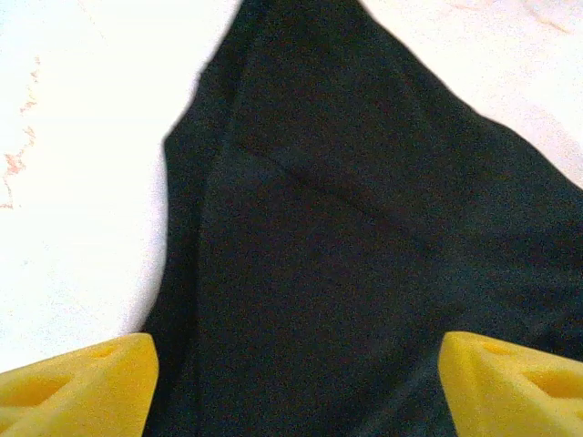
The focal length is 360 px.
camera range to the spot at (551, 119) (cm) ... 26.4
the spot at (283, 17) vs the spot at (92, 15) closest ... spot at (92, 15)
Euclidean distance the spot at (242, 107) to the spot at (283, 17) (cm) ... 4.8
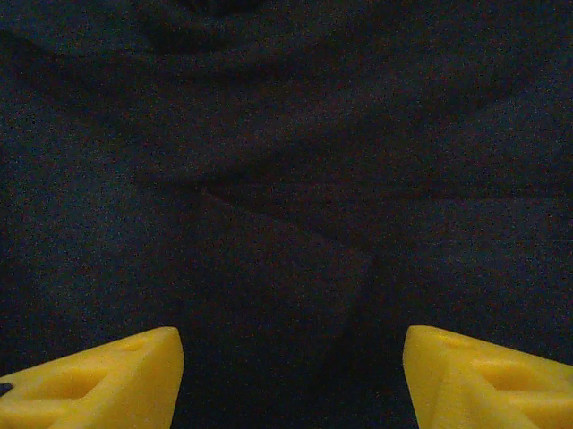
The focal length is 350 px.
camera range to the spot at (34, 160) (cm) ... 12.3
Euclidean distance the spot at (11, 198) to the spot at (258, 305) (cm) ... 9.5
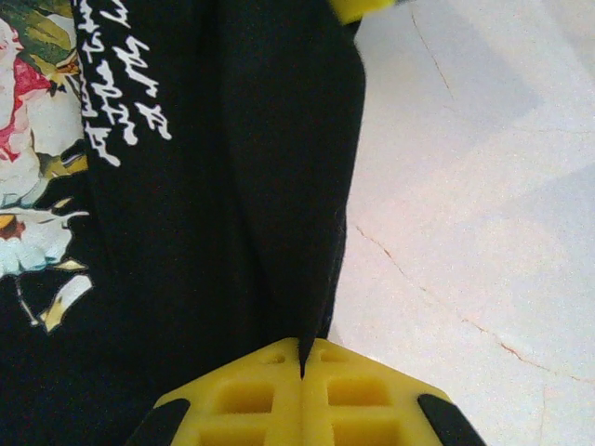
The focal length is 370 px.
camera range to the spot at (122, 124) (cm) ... 10.9
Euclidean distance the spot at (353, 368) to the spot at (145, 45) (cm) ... 11.4
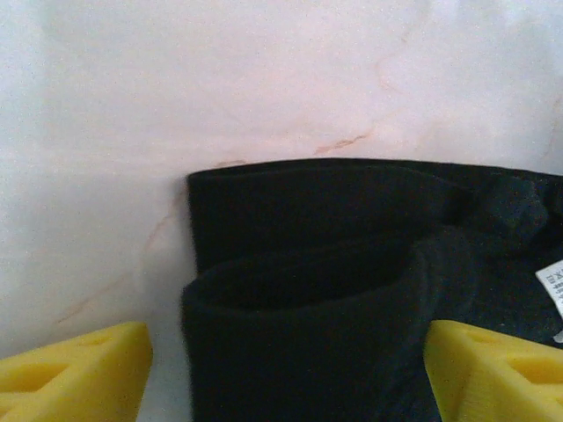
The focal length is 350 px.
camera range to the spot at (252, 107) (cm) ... 11.3
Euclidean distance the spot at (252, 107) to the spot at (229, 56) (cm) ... 1.7
